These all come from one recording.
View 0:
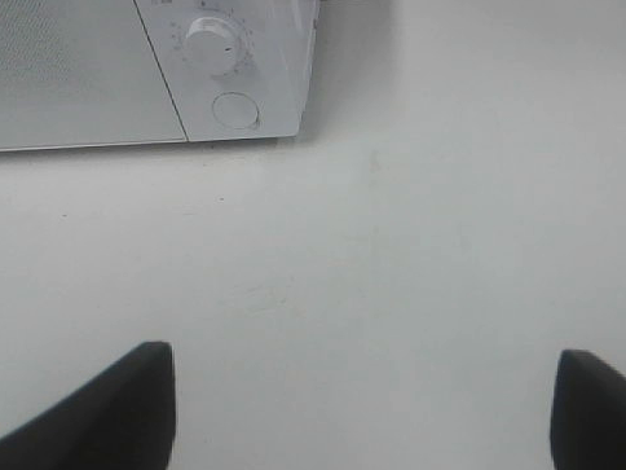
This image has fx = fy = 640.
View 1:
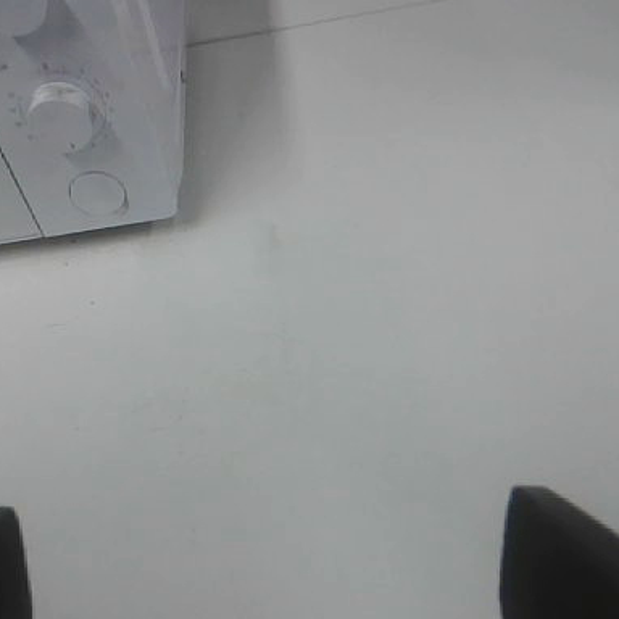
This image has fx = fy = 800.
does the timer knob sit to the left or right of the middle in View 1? left
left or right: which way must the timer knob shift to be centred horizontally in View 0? right
